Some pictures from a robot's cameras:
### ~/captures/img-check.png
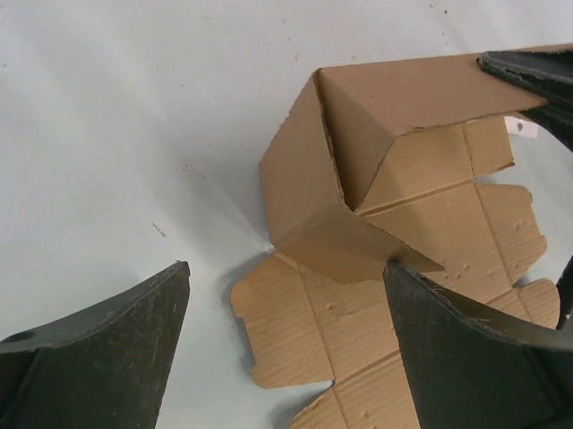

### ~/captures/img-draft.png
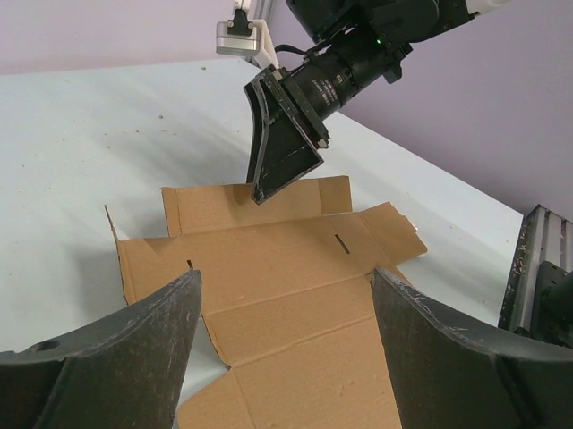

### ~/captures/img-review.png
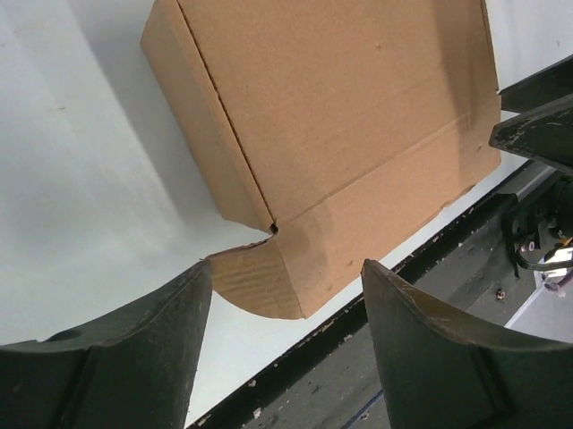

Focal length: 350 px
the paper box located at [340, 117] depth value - 15.5 centimetres
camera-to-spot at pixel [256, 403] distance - 21.2 centimetres
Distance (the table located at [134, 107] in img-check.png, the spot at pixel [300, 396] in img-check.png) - 19.1 centimetres
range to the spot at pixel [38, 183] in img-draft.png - 34.2 centimetres
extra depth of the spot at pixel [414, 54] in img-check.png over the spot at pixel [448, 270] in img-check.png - 4.6 centimetres
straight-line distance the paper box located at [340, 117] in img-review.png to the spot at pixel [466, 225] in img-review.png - 21.4 centimetres
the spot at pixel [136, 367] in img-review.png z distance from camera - 7.8 centimetres
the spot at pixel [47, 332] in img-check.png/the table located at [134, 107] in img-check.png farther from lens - the table located at [134, 107] in img-check.png
